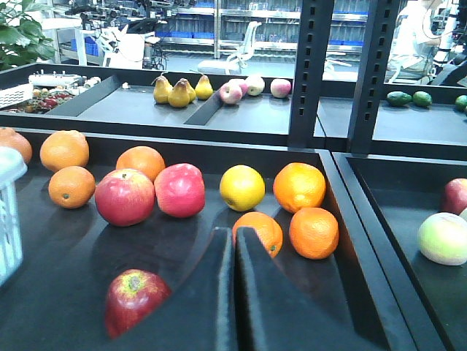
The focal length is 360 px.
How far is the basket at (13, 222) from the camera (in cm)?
44.0
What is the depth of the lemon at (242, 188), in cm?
65.6
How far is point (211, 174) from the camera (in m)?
0.817
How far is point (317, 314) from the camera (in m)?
0.072
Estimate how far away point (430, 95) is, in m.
1.473
